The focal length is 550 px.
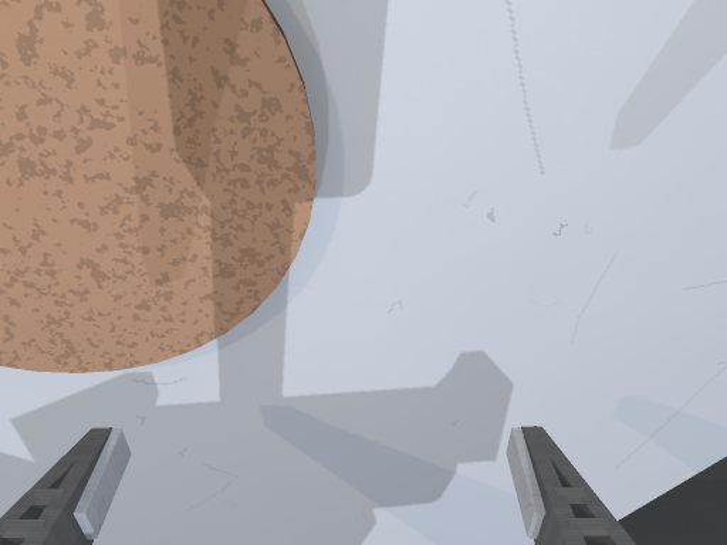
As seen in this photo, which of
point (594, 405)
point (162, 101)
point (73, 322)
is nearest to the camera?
point (162, 101)

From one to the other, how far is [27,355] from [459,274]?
0.304ft

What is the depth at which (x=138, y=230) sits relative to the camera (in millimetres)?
101

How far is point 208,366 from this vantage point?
0.422ft

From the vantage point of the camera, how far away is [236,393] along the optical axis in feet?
0.444

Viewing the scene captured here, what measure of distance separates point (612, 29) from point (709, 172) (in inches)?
1.62

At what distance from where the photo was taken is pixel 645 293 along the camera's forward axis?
13.3 centimetres

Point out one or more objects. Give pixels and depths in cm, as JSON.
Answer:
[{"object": "coaster", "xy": [144, 176], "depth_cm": 9.5}]

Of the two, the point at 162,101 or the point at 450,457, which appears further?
the point at 450,457

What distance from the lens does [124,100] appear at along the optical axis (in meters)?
0.087

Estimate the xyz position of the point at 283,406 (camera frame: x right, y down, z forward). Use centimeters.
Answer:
(-2.0, 3.4, 14.0)

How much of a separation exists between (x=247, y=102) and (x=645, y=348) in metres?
0.118

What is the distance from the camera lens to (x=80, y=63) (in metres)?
0.083

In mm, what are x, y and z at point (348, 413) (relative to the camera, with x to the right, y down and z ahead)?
(-4, 37, 145)

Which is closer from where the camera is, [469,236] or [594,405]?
[469,236]

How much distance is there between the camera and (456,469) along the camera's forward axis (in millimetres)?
167

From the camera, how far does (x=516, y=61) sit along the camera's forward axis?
0.313 feet

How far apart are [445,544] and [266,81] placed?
17.0 centimetres
